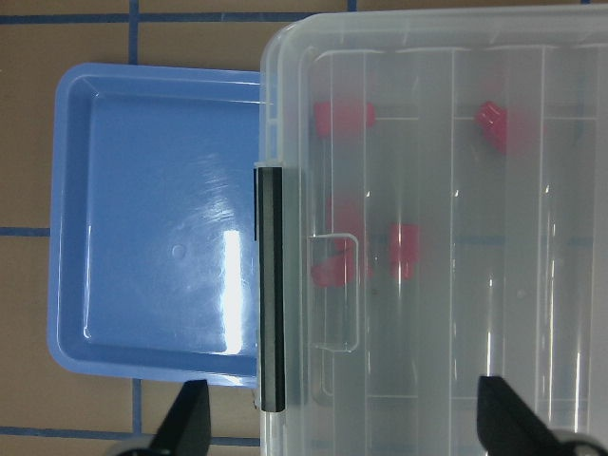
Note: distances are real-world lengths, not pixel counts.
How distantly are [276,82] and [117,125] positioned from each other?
0.258m

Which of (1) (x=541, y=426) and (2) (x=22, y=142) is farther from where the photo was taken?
(2) (x=22, y=142)

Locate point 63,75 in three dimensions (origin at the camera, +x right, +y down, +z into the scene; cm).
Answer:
(-27.0, -17.1, 48.7)

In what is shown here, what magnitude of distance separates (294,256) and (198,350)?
0.807 ft

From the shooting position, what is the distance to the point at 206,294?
19.40 inches

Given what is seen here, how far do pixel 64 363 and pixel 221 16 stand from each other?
413 millimetres

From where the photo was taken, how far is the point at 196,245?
19.30 inches

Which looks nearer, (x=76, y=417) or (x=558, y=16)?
(x=558, y=16)

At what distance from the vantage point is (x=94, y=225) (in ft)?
1.622

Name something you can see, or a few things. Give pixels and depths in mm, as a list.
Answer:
- tray (161,218): 490 mm

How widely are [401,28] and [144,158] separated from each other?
0.314 m

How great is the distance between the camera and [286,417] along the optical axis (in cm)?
31.8

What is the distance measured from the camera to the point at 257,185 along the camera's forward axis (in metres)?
0.309

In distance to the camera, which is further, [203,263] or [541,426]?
[203,263]

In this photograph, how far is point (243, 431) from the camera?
50.1 cm

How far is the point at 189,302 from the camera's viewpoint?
494 mm

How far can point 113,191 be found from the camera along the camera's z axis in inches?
19.34

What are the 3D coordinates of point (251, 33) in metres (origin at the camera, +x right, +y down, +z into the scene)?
(-0.060, -0.212, 0.476)
